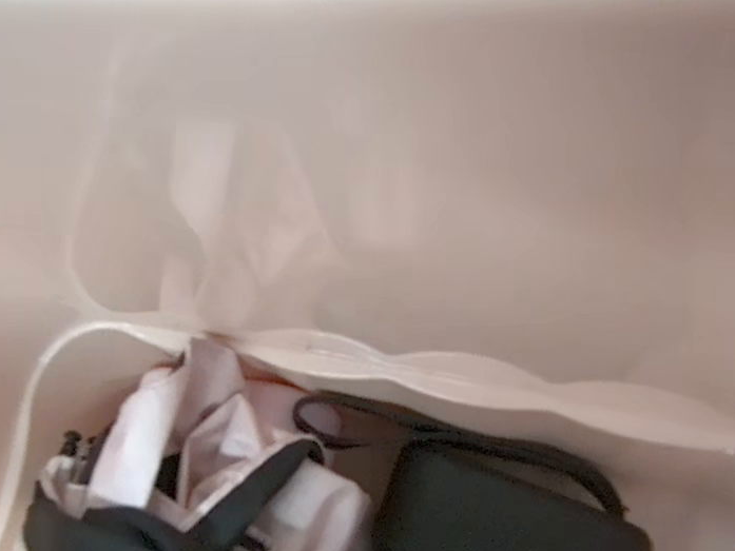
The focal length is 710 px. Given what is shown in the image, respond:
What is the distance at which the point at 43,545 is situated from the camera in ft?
0.40

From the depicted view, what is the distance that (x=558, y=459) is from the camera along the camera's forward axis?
0.461 feet

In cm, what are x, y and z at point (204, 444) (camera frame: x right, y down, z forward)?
(-3.2, 3.0, 13.0)

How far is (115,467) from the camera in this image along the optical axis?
124 mm

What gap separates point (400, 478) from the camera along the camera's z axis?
0.15m

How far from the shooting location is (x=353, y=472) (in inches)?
6.27

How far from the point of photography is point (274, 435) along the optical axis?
13.7cm

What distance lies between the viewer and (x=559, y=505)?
0.14 metres

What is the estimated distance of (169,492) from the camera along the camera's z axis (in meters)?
0.13

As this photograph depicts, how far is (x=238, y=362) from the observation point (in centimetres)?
14.2
